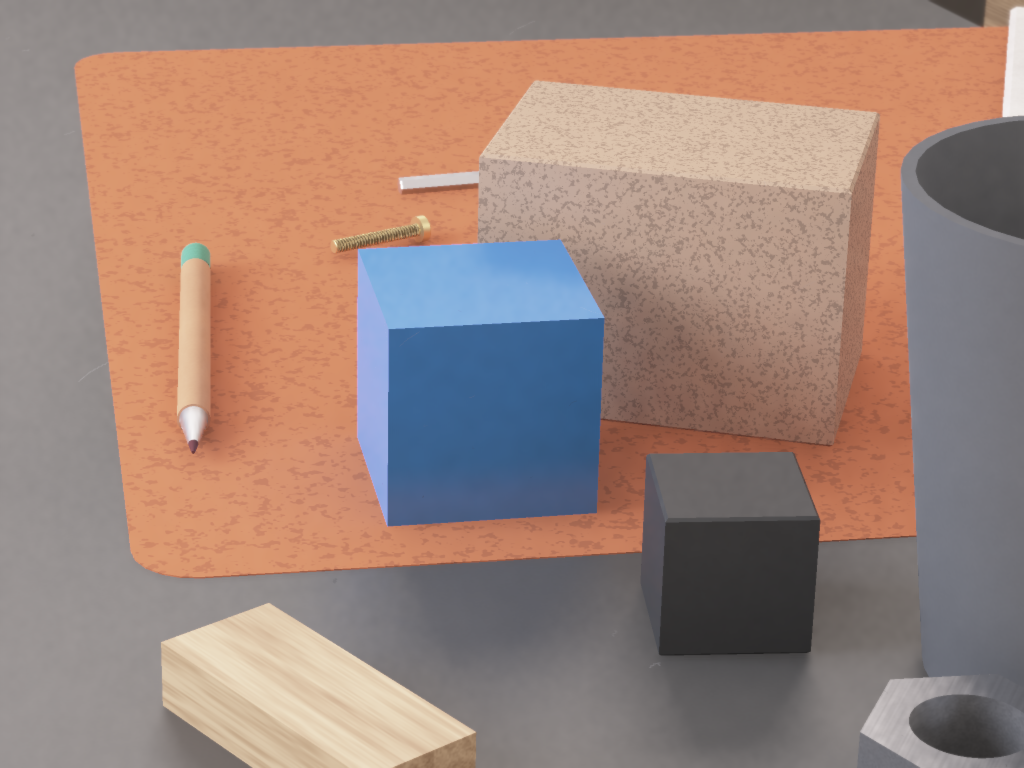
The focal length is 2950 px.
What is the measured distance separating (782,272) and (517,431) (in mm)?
82

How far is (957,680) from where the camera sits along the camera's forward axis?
1.924 feet

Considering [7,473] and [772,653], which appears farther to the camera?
[7,473]

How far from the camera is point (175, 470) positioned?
71.2cm

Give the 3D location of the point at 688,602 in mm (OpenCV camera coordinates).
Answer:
(38, 47, 629)

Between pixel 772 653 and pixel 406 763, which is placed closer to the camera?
pixel 406 763

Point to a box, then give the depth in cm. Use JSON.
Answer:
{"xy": [700, 247], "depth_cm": 71.9}

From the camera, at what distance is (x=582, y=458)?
2.261 ft

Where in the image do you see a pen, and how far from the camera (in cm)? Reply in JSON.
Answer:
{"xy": [194, 344], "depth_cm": 76.1}

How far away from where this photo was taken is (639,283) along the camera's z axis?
2.383 feet

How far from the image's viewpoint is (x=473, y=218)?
0.873 meters

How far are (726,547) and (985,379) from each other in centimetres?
7.6

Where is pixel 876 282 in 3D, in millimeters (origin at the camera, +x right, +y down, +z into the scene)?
(103, -29, 834)

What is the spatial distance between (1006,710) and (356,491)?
7.37 inches

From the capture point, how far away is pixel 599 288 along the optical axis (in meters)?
0.729

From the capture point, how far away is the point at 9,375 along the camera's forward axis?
762mm

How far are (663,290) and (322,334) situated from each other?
110mm

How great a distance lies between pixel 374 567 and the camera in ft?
2.193
